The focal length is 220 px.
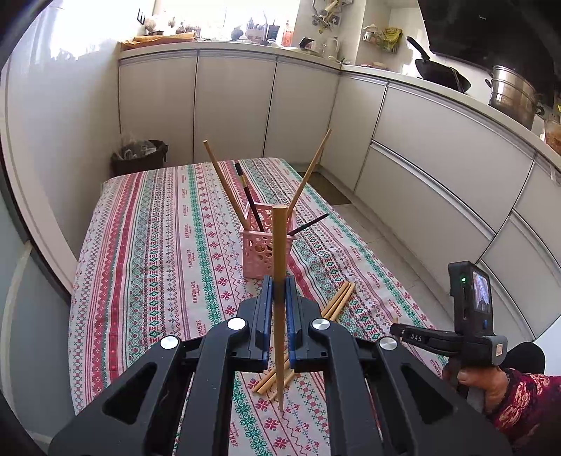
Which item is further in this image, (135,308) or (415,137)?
(415,137)

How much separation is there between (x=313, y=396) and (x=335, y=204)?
1.078 metres

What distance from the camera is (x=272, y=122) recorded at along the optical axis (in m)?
1.105

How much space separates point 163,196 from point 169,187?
4.1cm

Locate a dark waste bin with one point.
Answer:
[139,156]

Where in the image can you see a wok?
(442, 74)

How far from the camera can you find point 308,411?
19.2 centimetres

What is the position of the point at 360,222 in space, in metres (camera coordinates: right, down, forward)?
(0.421, -0.039, 1.094)

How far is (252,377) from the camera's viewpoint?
0.729 ft

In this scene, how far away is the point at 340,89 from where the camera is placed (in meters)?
1.049

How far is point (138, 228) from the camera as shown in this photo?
380mm

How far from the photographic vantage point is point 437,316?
2.194ft

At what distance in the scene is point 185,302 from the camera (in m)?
0.290

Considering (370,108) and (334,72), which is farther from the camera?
(334,72)

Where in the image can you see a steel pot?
[514,95]

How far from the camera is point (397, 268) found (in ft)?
2.823

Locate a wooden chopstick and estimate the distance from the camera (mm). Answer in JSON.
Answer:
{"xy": [279, 246], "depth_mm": 103}

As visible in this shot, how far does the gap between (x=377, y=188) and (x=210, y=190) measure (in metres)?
0.807

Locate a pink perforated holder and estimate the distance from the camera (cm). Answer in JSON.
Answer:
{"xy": [261, 251], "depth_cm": 30.5}

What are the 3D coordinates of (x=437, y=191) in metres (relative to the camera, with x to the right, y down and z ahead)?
(0.609, -0.149, 0.673)

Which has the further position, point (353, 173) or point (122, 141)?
point (353, 173)

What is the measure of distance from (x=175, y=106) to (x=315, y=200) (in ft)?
2.779
